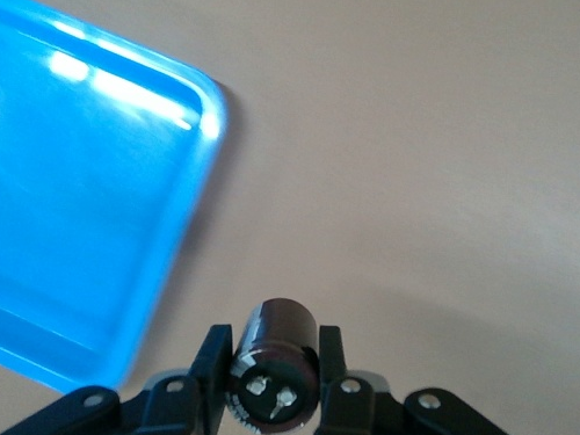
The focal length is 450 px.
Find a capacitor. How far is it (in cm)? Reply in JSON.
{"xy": [273, 381], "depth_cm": 13.8}
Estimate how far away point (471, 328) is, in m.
0.345
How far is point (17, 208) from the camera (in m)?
0.360
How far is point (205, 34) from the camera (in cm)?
34.5
